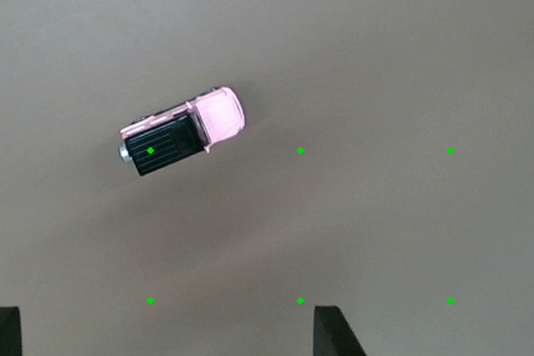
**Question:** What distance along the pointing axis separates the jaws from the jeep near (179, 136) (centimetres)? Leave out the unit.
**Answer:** 33.4

